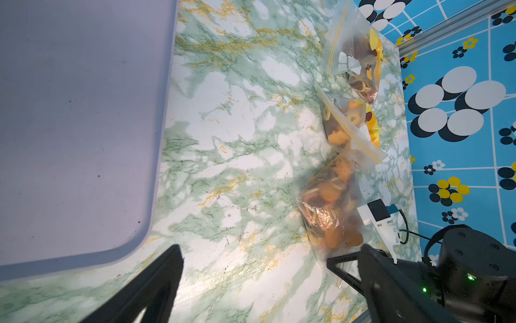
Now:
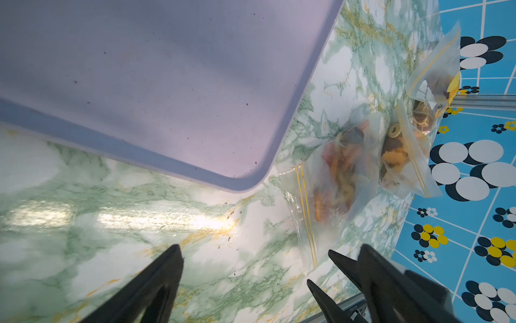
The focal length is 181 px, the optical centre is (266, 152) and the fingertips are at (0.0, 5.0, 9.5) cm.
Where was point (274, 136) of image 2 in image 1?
[149, 189]
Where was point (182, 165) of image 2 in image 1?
[34, 264]
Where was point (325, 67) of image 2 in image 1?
[193, 100]
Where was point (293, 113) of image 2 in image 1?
[159, 160]
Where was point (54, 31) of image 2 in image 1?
out of view
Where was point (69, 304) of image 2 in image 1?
out of view
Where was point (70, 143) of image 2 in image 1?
out of view
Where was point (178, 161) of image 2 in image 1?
[28, 263]
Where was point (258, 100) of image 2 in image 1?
[112, 166]
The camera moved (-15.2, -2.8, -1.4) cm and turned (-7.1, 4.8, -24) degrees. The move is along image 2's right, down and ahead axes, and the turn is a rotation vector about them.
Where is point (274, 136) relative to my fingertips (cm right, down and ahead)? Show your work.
Match in image 1: (149, 189)
Lens distortion: small
Without the rotation = (149, 189) rotated by (7.1, -4.8, 24) degrees = (126, 112)
Disparity in x = 126 - 274 = -148 px
Pixels from centre = 126 - 266 = -140 px
Depth = (focal length * move right - pixels from centre * move ahead) / disparity = (181 * (-15.2) - (-140) * (-1.4)) / (-148) = (-2751.2 - 196) / (-148) = -2947.2 / (-148) = 19.9 cm
Right of the camera ~ 0.9 cm
Down from the camera ~ -1.6 cm
From the fingertips = (right, down, depth) - fingertips = (0.9, -1.6, 19.9) - (0.0, 5.0, 9.5) = (0.9, -6.6, 10.4) cm
If I closed now, would that point be between the fingertips? no
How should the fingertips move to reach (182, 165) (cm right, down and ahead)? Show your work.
Match in image 1: (34, 264)
Lens distortion: small
Without the rotation = (34, 264) rotated by (7.1, -4.8, 24) degrees = (-26, 134)
Disparity in x = -26 - 182 = -208 px
Pixels from centre = -26 - 266 = -292 px
Depth = (focal length * move right - pixels from centre * move ahead) / disparity = (181 * (-15.2) - (-292) * (-1.4)) / (-208) = (-2751.2 - 408.8) / (-208) = -3160 / (-208) = 15.2 cm
Right of the camera = (x - centre x) * depth / focal length = (182 - 266) * 15.2 / 181 = -7.1 cm
Down from the camera = (y - centre y) * depth / focal length = (165 - 152) * 15.2 / 181 = 1.1 cm
From the fingertips = (right, down, depth) - fingertips = (-7.1, 1.1, 15.2) - (0.0, 5.0, 9.5) = (-7.1, -3.9, 5.7) cm
If I closed now, would that point be between the fingertips? no
